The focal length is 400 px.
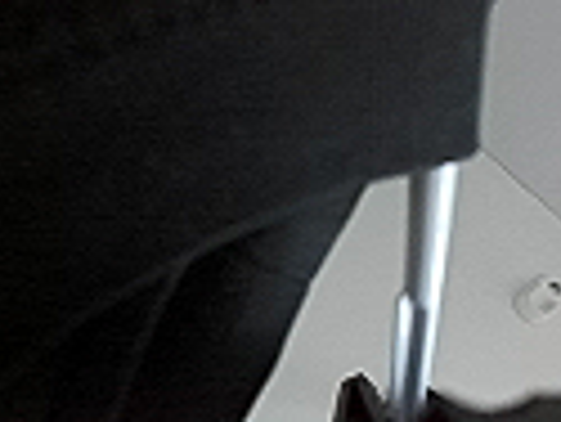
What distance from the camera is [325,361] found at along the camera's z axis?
0.32m

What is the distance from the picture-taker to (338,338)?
0.33m

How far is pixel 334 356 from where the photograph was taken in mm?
324

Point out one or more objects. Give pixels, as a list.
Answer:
- garment (154,168)
- hanger (428,258)

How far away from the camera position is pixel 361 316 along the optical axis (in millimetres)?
337
